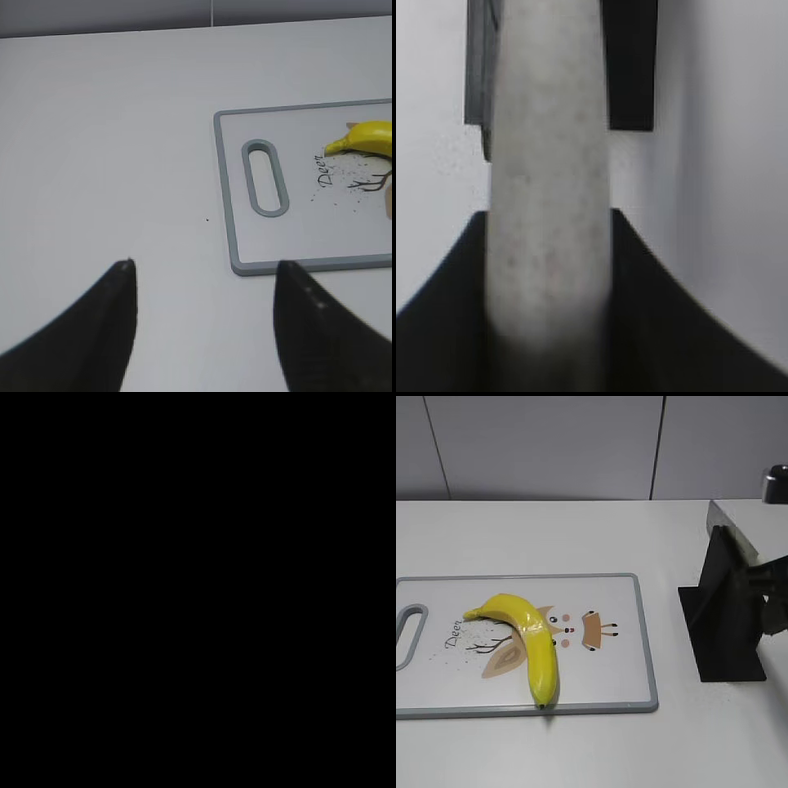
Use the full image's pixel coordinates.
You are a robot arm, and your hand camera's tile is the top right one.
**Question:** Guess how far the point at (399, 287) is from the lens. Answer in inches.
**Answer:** 10.6 in

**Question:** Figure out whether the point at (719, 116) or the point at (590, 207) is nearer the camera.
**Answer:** the point at (590, 207)

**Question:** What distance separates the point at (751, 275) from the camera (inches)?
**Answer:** 10.5 in

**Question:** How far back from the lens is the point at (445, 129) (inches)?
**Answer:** 10.1 in

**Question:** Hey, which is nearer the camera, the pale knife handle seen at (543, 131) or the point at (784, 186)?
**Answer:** the pale knife handle seen at (543, 131)

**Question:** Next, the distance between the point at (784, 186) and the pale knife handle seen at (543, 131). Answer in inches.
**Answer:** 7.6 in

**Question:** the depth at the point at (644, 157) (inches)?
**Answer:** 10.1 in

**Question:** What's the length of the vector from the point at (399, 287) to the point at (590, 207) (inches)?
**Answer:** 8.1 in

